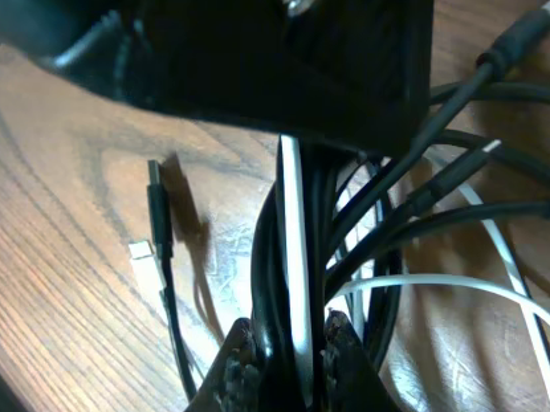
Operator: Need depth of pixel column 528, row 245 from the camera.
Robot: 0.136 m
Operator: Tell me if pixel column 214, row 141 is beyond 0.4 m from the camera. Answer yes or no.
Robot: no
Operator: Measure the straight-line distance from pixel column 157, row 199 to pixel column 488, row 154.
Robot: 0.135 m
